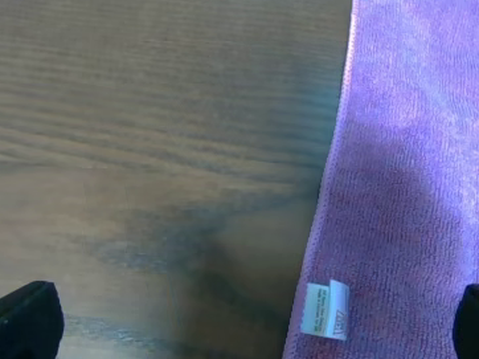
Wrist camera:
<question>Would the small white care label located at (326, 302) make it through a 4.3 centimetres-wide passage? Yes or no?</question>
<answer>yes</answer>
